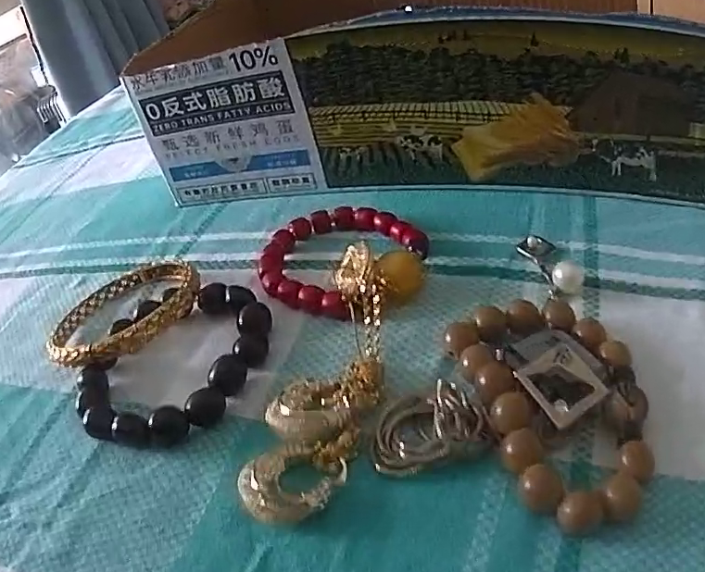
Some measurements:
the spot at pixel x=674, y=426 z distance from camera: 0.139 metres
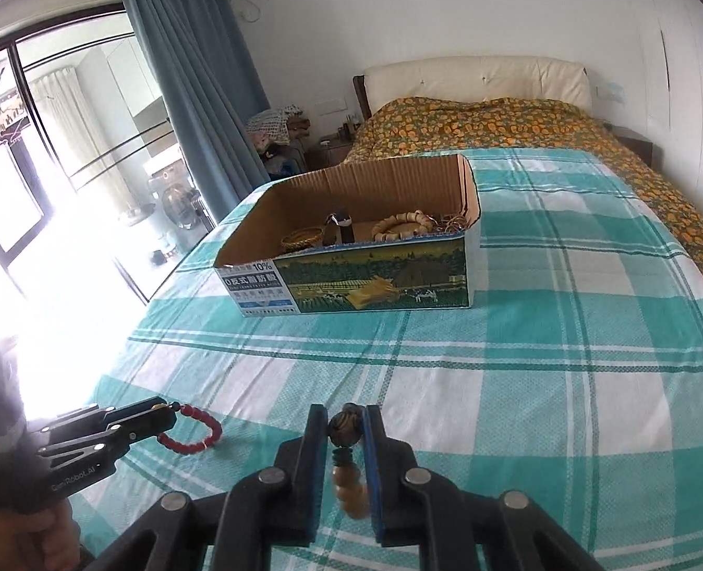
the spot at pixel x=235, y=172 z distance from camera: 1.774 metres
